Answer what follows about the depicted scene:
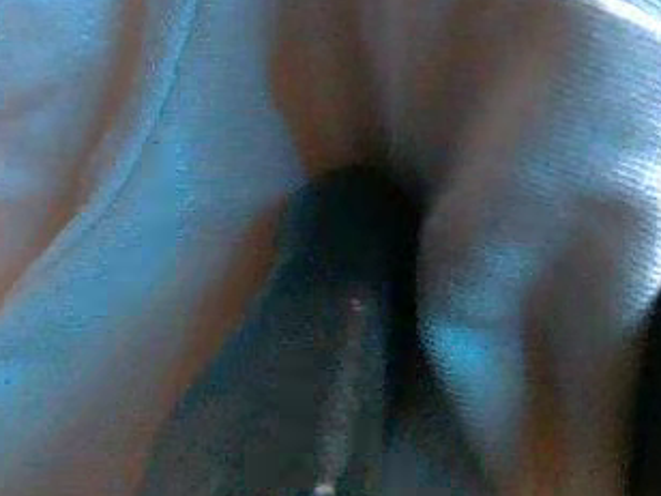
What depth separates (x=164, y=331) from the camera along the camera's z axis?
98 millimetres

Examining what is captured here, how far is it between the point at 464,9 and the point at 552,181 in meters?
0.016

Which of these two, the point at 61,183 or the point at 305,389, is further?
the point at 61,183

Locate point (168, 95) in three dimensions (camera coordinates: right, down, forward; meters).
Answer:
(-0.018, -0.017, 0.097)

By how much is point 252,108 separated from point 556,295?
0.042 meters

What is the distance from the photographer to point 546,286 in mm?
69

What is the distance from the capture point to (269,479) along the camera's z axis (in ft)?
0.195

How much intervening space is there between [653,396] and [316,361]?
2.9 centimetres

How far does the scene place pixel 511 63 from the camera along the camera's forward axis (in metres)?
0.066

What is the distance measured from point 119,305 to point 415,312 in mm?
39

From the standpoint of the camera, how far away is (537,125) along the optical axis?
2.52 inches

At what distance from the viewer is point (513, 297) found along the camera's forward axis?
70mm

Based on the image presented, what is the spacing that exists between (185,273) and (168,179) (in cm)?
1.1

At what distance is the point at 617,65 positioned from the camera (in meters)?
0.060

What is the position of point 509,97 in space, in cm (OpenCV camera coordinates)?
(1.4, -1.2, 6.6)

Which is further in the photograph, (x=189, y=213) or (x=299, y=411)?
(x=189, y=213)

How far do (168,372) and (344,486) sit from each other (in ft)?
0.133

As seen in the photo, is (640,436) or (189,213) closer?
(640,436)

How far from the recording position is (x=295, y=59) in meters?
0.091

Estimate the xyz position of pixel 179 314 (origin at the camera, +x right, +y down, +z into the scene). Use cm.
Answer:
(-1.6, 0.7, 9.8)

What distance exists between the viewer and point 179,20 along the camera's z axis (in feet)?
0.307
